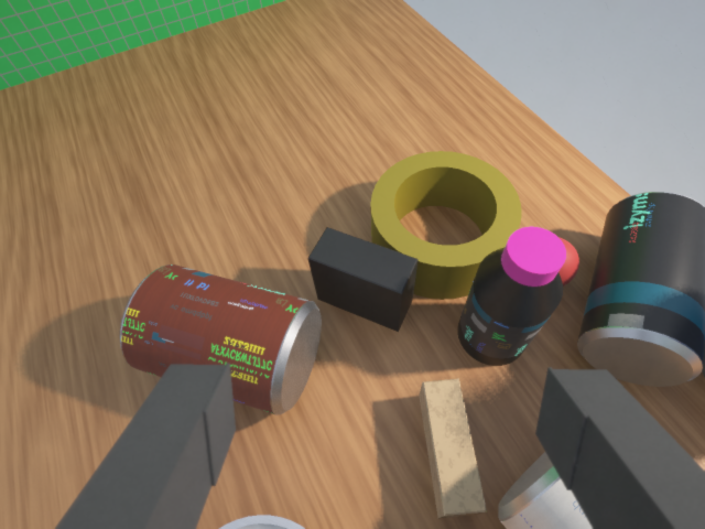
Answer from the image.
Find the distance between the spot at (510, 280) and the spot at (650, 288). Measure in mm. ~97mm.
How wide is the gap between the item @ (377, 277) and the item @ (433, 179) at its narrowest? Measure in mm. ~6mm.
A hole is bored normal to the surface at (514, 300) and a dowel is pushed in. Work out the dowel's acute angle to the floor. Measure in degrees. ~28 deg.
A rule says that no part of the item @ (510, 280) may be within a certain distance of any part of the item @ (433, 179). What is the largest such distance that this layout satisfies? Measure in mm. ~10mm.
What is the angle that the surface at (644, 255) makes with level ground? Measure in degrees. ~26 deg.
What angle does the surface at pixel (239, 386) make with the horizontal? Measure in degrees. ~60 deg.
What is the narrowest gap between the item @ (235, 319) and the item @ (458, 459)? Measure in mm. ~76mm.
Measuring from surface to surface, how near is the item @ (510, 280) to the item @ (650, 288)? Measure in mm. ~25mm.
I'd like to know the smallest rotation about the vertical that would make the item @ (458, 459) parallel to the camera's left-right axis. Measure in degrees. ~86 deg.
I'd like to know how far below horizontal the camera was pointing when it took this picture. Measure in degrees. ~58 deg.
